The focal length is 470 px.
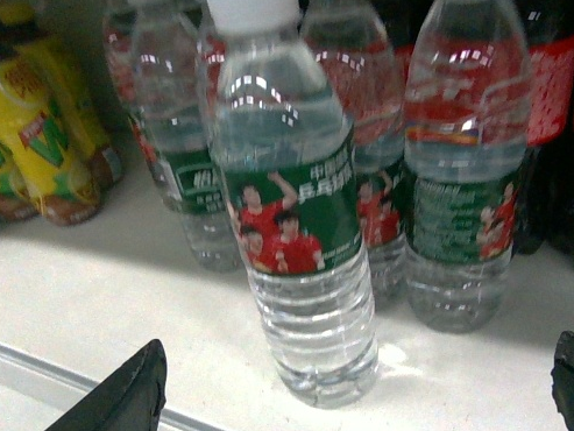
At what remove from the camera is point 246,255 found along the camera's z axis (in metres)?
0.211

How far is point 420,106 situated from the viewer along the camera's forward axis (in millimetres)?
233

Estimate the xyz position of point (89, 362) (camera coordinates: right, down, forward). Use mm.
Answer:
(-143, 107, 338)

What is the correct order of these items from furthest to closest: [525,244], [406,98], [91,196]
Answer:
1. [91,196]
2. [525,244]
3. [406,98]

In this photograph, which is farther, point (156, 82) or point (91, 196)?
point (91, 196)

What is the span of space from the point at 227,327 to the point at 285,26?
0.751 feet

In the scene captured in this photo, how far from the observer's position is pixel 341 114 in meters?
0.188

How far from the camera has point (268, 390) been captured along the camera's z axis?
286 millimetres

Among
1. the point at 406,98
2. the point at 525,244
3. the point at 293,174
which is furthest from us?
the point at 525,244

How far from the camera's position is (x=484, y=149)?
226 mm

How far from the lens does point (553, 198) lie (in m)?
0.315

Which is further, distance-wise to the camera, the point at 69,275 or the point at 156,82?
the point at 69,275

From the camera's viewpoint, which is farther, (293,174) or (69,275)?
(69,275)

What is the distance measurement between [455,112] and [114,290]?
313 mm

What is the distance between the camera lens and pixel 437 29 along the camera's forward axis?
0.222 m

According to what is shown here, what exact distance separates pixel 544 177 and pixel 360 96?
0.150 m

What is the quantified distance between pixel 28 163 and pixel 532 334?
459 mm

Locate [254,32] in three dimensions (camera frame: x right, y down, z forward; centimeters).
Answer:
(-1.1, -6.5, 17.1)

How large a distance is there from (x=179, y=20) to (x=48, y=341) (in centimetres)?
25.9

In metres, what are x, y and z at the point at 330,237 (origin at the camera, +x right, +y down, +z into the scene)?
(0.018, 0.009, 0.196)

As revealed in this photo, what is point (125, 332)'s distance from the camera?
359 mm

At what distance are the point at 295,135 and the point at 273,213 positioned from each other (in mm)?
32

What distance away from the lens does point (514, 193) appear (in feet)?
0.811
